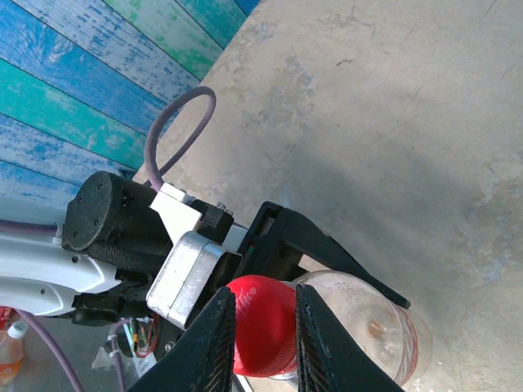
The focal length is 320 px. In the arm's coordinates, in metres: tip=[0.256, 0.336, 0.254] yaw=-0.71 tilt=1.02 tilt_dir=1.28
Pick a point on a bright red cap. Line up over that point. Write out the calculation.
Bright red cap: pixel (265, 302)
Going straight down, the gripper lands at: (277, 304)
Offset right in the picture ≈ -0.004 m
Offset up in the picture ≈ 0.000 m
Picture right, in the arm's axes = (cos(yaw), sin(yaw)) = (cos(-0.71), sin(-0.71)) = (0.758, -0.652)
Picture up, in the arm's axes = (-sin(yaw), cos(yaw)) = (0.652, 0.758)
Move = offset right × picture right + offset up × picture up = -0.004 × (0.758, -0.652) + 0.000 × (0.652, 0.758) = (-0.003, 0.003) m
Goal = tip + move = (0.256, 0.336) + (-0.003, 0.003) = (0.253, 0.339) m
Distance to move = √((-0.003)² + 0.003²) = 0.004 m
Lined up before moving (within 0.02 m)? 0.004 < 0.02, so yes
